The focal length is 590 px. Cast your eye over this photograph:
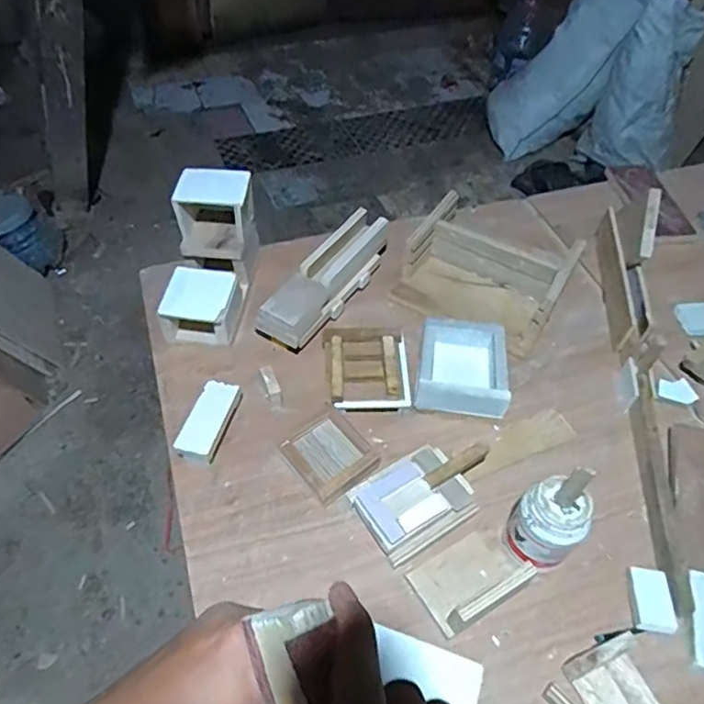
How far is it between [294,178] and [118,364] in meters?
1.10

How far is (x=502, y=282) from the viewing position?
1.06 m

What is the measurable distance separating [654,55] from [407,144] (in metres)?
0.98

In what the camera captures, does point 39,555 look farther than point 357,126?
No

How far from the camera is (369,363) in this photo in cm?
88.5

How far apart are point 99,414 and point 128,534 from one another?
39.3 cm

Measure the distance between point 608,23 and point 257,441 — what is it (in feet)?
7.35

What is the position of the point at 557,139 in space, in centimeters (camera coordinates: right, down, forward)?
(89.9, -93.1, 260.3)

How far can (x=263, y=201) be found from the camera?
2268 mm

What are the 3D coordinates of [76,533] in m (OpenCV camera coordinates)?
(-0.685, 0.452, 1.435)

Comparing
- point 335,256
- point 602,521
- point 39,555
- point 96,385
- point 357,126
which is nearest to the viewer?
point 602,521

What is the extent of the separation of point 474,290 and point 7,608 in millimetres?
1262

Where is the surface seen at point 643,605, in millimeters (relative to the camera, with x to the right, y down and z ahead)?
(351, 305, 705)

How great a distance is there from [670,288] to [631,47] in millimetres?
1596

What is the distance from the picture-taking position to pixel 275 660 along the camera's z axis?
0.818ft

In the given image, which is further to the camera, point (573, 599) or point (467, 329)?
point (467, 329)

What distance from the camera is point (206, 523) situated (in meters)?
0.77

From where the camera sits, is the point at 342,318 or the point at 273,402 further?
the point at 342,318

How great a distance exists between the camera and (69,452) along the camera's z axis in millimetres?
1583

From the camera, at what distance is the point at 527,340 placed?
977 mm

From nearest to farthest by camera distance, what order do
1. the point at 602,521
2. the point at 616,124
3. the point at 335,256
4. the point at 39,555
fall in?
the point at 602,521 → the point at 335,256 → the point at 39,555 → the point at 616,124

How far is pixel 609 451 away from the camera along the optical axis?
0.86 meters

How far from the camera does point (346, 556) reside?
0.74 m
